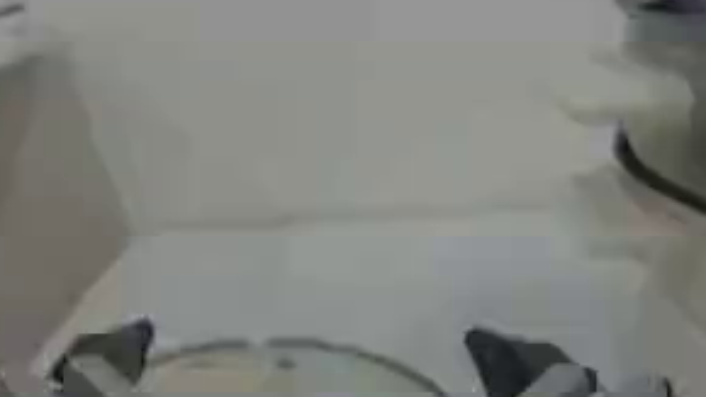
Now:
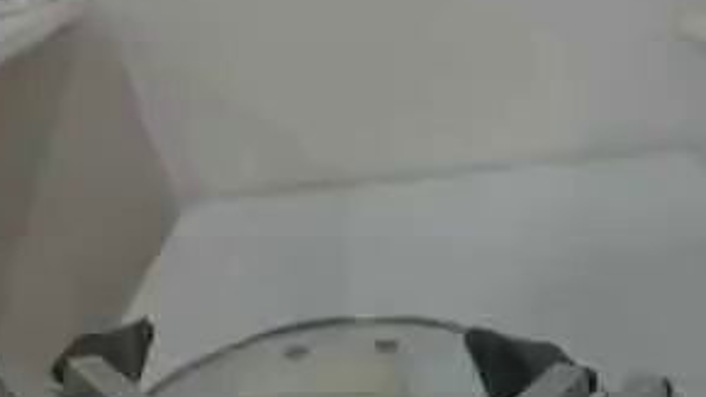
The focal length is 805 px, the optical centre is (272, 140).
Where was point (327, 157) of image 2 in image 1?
[271, 193]
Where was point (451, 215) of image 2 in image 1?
[379, 251]
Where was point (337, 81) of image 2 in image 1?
[282, 121]
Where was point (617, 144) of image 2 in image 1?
[543, 192]
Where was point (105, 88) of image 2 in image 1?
[66, 119]
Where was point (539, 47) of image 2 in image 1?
[470, 97]
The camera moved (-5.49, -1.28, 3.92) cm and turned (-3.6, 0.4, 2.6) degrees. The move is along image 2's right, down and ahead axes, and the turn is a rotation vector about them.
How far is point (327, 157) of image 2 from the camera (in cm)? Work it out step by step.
In image 1: (271, 193)
Lens distortion: small
Without the rotation = (271, 193) rotated by (3.6, -0.4, -2.6) degrees = (267, 142)
Parallax in x = 267 - 327 = -60 px
Pixels from centre = 267 - 272 = -5 px
Depth = (focal length × move right - pixels from centre × move ahead) / parallax = (805 × (-5.49) - (-5) × 3.92) / (-60) = (-4419.45 - (-19.6)) / (-60) = -4399.85 / (-60) = 73.3 cm
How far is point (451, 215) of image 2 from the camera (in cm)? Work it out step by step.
In image 1: (379, 251)
Lens distortion: small
Without the rotation = (379, 251) rotated by (3.6, -0.4, -2.6) degrees = (376, 195)
Parallax in x = 376 - 451 = -75 px
Pixels from centre = 376 - 272 = 104 px
Depth = (focal length × move right - pixels from centre × move ahead) / parallax = (805 × (-5.49) - 104 × 3.92) / (-75) = (-4419.45 - 407.68) / (-75) = -4827.13 / (-75) = 64.4 cm
